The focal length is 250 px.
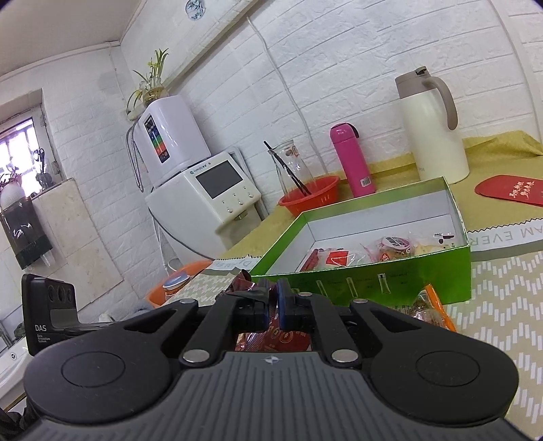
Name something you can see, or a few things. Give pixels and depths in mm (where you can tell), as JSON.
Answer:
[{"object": "red envelope", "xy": [509, 190]}, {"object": "orange packet", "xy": [434, 305], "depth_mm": 189}, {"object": "green box", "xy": [373, 282], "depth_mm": 240}, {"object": "red packet", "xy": [326, 258]}, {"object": "foil bag", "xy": [244, 282]}, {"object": "white dispenser", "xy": [210, 190], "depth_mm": 812}]

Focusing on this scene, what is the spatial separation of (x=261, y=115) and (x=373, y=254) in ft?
2.163

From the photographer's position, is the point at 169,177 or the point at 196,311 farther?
the point at 169,177

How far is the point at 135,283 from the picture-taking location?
1.013m

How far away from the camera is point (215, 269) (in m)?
0.620

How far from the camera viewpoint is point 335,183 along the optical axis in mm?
643

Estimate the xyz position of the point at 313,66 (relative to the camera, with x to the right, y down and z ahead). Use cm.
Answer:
(11.5, -43.6, 61.8)

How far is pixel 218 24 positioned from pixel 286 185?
0.595m

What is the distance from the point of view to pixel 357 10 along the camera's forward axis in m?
0.460

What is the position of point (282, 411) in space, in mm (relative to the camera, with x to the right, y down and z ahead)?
(2, 37, 39)

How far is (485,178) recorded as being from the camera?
0.384m

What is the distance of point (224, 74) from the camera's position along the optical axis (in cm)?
78.6

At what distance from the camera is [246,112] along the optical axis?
2.701 feet

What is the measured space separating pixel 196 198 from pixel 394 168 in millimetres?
607

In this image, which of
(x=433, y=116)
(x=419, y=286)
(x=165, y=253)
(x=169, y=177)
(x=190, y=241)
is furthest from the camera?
(x=165, y=253)

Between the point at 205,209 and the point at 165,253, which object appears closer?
the point at 205,209

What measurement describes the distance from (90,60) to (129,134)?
26.89 inches

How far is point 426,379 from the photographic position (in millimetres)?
41
